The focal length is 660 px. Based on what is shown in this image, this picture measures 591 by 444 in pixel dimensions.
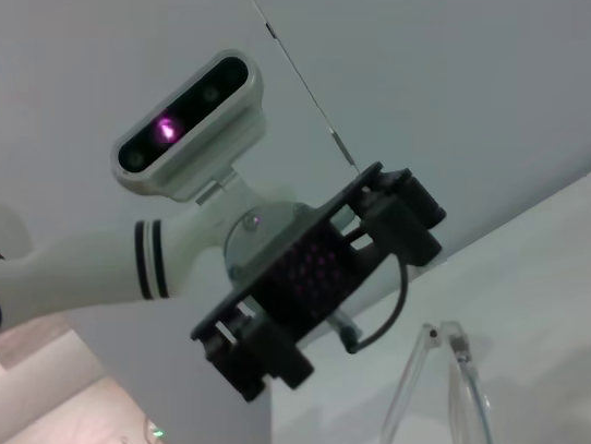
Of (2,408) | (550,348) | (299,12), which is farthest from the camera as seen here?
(2,408)

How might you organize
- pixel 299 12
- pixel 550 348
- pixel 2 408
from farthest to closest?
1. pixel 2 408
2. pixel 299 12
3. pixel 550 348

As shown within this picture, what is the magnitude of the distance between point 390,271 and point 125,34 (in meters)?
0.41

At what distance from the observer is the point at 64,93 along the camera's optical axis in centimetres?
69.9

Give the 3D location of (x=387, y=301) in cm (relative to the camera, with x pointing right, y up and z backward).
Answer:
(11.4, -9.8, -81.0)

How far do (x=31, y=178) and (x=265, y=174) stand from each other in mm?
251

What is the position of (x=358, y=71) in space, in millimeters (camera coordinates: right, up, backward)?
(70, 169, -742)

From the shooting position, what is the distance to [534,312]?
622mm

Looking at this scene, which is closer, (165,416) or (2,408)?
(165,416)

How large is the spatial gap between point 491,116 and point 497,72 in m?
0.05

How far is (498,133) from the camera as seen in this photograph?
0.79 metres

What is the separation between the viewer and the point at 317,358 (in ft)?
2.54

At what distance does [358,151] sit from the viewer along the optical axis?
77.1 centimetres

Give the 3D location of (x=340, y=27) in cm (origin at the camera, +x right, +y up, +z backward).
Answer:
(4.9, 21.1, -72.3)

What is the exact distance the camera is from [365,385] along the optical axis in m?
0.67

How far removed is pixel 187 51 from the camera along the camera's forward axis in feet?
2.31

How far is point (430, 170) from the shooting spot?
0.79 meters

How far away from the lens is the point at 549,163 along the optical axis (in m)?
0.82

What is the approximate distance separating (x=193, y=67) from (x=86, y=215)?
0.20 meters

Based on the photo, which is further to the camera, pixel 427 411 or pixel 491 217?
pixel 491 217

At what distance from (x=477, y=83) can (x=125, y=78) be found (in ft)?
1.29

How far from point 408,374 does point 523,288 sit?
0.506ft

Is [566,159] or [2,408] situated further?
[2,408]
